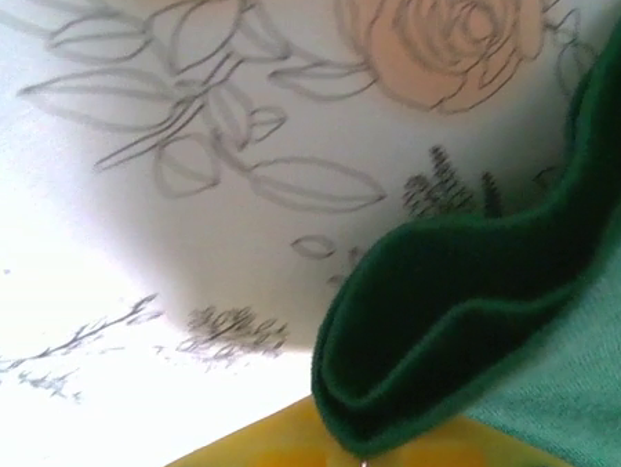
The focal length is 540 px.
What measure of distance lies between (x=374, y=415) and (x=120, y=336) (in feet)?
0.145

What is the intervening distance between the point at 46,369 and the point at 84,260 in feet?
0.079

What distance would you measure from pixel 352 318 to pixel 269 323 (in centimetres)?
1.6

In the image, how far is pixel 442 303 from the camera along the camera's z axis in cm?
8.6

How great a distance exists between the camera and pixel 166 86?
7.0 cm

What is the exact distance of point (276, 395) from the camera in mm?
106

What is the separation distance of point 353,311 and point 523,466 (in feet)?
0.111

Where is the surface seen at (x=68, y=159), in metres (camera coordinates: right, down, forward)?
(-0.032, -0.010, 0.074)

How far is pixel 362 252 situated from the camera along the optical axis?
0.089 m

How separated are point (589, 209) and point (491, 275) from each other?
0.72 inches

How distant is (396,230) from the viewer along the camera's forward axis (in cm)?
8.7

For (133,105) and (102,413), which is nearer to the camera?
(133,105)

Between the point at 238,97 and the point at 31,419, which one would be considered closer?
the point at 238,97

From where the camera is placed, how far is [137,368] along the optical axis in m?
0.097

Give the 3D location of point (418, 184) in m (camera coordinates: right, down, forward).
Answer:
(0.017, -0.008, 0.083)

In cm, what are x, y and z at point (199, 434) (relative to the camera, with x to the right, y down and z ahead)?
(-2.2, 3.9, 10.9)

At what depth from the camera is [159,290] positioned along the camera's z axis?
0.289 feet

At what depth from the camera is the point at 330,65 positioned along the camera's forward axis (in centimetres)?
7.1

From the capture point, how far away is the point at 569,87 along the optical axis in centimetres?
7.7

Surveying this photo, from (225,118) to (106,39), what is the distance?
1.7cm

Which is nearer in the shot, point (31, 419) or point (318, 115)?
point (318, 115)
